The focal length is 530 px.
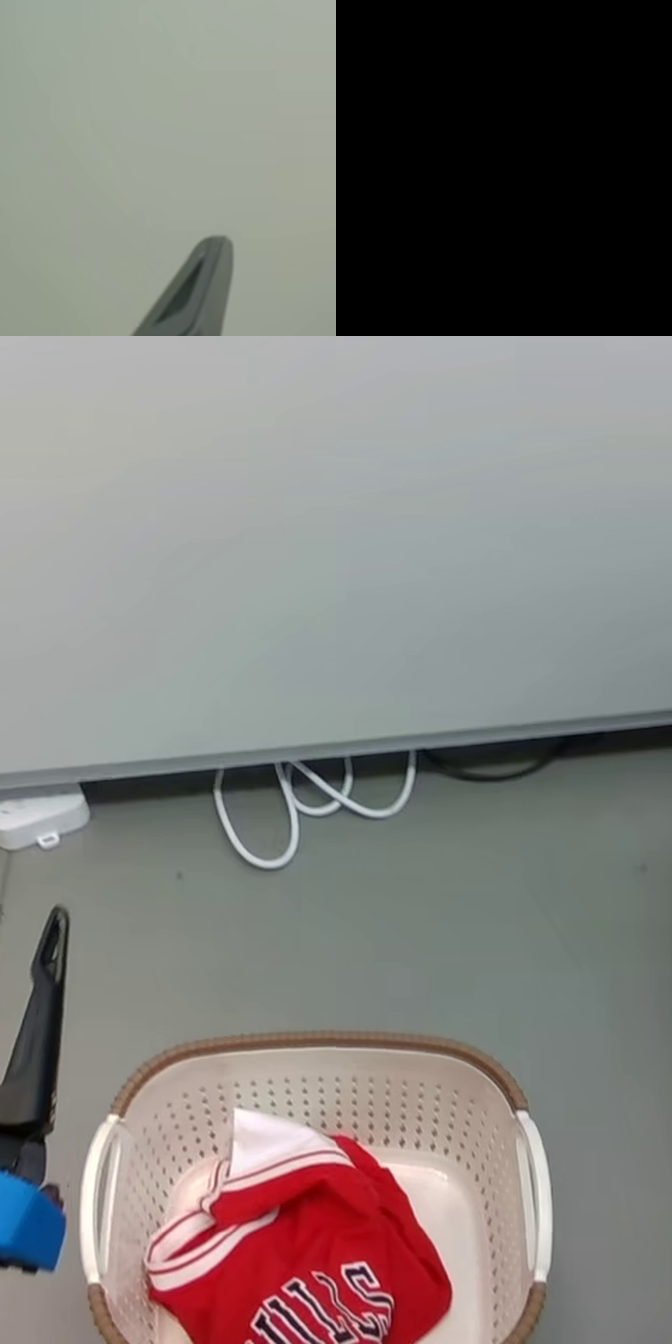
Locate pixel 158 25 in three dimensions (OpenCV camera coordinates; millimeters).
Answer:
(-7, -164, 661)

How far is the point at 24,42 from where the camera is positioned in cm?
73.3

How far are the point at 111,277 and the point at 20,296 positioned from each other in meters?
0.152

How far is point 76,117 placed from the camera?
73.5 centimetres

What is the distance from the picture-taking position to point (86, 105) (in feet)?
2.379

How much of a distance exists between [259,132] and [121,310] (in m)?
0.338

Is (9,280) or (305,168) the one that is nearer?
(305,168)

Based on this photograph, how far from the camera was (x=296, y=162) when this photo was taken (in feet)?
2.089

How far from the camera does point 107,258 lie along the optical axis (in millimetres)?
777

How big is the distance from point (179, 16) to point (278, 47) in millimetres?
119

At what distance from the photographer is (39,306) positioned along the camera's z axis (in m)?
0.846

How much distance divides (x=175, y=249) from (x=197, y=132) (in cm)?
16.4

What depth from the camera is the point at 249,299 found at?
0.711 m

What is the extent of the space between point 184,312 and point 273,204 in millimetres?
591

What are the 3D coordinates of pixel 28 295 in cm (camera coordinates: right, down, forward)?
(-19.6, 18.8, 84.6)

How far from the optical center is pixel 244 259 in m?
0.698

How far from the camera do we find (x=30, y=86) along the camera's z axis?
0.747 meters

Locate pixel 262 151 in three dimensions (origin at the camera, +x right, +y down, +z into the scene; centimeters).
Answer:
(11.2, -2.3, 65.0)

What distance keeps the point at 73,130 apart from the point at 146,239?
0.166 metres

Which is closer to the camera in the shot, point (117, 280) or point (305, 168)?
point (305, 168)
